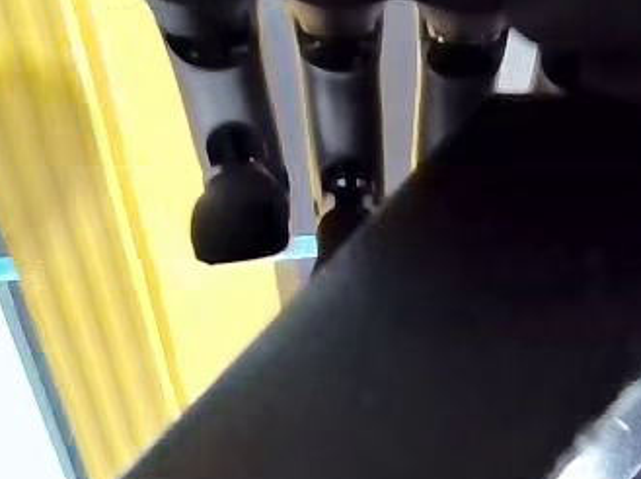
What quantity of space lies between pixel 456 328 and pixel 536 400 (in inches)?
0.43

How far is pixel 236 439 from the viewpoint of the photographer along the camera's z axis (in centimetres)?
6.0

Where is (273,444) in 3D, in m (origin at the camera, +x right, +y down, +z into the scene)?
(-0.005, 0.020, 0.057)

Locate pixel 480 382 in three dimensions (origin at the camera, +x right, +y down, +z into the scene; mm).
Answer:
(14, 13, 52)

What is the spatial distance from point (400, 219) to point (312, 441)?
0.028m

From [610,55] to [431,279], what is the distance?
2.6 centimetres

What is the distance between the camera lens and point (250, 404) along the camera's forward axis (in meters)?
0.062

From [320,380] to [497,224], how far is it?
2.4 centimetres

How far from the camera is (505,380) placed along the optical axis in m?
0.051

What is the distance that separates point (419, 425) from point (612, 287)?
2.1cm

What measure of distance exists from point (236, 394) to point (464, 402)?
0.082 ft

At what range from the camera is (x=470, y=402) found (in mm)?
51

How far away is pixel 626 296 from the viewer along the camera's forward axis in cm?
5.1

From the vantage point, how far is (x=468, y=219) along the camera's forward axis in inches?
2.54

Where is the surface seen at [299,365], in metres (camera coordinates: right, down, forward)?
(-0.002, 0.013, 0.063)

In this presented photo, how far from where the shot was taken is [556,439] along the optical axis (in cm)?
4.6

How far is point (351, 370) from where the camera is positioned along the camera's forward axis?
0.060m

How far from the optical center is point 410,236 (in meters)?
0.068
